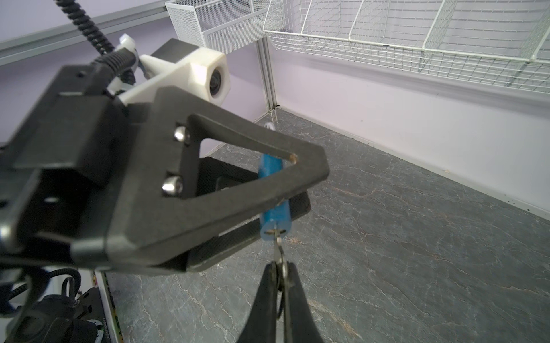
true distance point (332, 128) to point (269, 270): 64.4 centimeters
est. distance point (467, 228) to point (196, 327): 56.0 centimeters
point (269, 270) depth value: 8.5 centimeters
